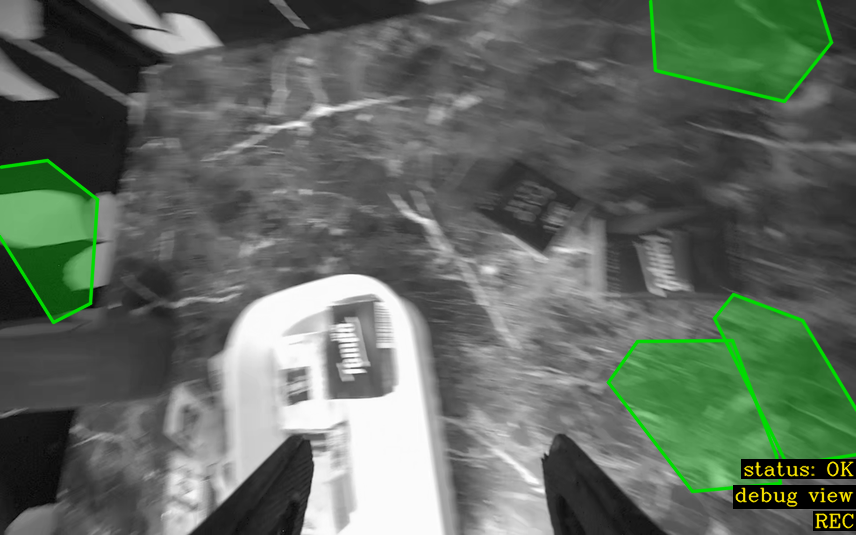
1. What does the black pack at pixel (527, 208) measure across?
About 56 mm across.
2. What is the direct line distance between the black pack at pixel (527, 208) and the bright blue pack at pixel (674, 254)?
About 90 mm, straight-line.
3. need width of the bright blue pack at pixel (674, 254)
About 51 mm, judging by the image.
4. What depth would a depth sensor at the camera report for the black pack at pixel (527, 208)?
It's 218 mm away.
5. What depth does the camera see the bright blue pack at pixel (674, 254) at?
The bright blue pack at pixel (674, 254) sits about 178 mm away.
